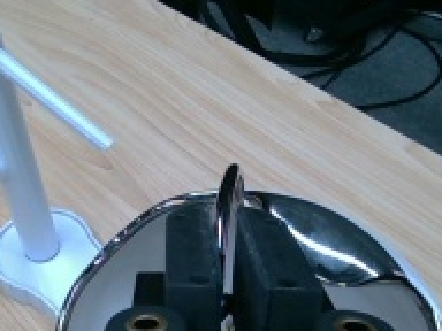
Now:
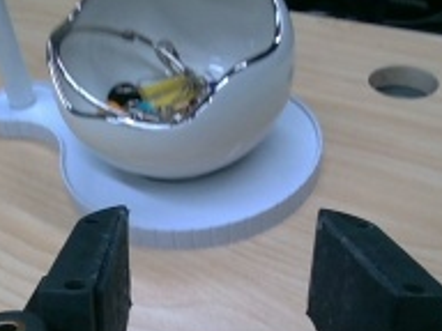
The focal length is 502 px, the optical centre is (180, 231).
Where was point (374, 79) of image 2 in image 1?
out of view
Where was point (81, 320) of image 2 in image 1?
on the gripper
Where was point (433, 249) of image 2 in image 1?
out of view
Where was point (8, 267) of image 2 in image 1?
out of view
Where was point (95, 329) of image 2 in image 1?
on the gripper
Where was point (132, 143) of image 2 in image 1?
out of view
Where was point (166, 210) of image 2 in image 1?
out of view
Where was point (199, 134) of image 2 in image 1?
out of view
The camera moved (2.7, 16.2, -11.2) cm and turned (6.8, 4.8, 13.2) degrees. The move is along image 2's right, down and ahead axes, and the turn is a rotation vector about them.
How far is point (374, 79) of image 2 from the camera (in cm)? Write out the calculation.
Same point in image 1: out of view, so can't triangulate
Estimated depth ≈ 39.1 cm
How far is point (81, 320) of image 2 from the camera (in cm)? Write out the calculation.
Same point in image 1: it moves with the camera, so can't triangulate
Estimated depth ≈ 7.5 cm
